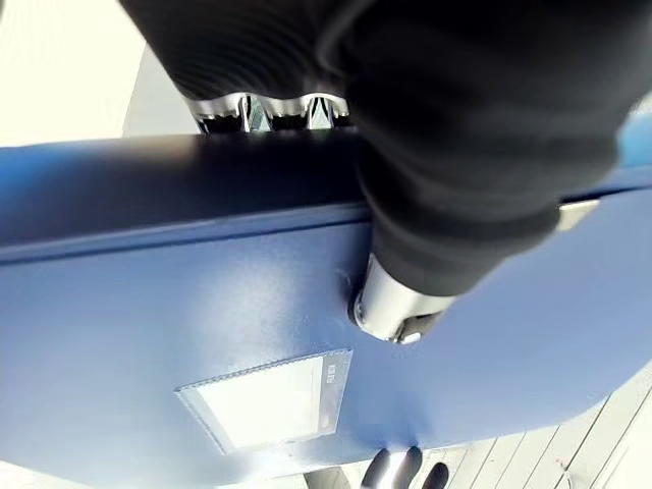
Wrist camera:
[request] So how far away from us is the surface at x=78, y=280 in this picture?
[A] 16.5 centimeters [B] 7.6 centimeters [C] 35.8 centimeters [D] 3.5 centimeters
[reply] [B]
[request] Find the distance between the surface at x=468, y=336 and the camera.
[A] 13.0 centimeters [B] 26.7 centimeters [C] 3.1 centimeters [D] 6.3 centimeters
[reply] [A]
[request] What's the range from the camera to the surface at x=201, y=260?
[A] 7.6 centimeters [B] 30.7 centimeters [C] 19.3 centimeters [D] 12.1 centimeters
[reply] [A]
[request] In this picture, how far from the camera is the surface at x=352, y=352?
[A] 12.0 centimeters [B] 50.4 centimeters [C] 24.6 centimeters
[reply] [A]
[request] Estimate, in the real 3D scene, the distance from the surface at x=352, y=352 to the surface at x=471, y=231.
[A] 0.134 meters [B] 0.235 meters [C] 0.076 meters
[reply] [C]
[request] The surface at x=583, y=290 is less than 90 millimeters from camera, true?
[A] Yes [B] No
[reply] [B]
